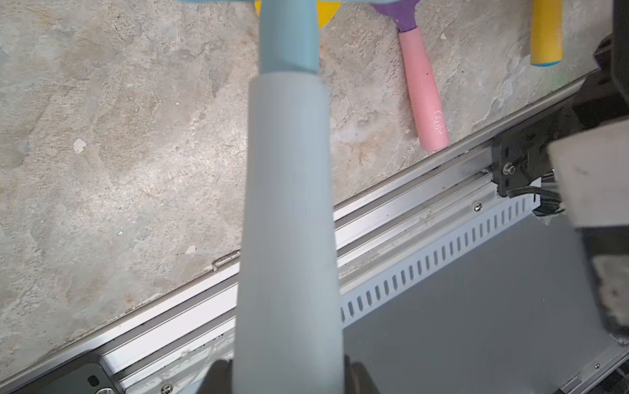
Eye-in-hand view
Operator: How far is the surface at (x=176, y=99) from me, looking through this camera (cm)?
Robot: In this image, the depth of the surface at (x=176, y=99) is roughly 25.7 cm.
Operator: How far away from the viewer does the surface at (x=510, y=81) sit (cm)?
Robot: The surface at (x=510, y=81) lies at roughly 40.2 cm from the camera.
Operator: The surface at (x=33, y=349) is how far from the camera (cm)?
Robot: The surface at (x=33, y=349) has a depth from the camera of 27.9 cm.
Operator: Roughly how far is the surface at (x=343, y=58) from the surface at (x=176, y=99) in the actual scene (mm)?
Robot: The straight-line distance between the surface at (x=343, y=58) and the surface at (x=176, y=99) is 133 mm.
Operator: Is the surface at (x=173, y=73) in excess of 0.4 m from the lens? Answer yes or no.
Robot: no
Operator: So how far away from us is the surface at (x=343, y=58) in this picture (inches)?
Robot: The range from the camera to the surface at (x=343, y=58) is 12.0 in.
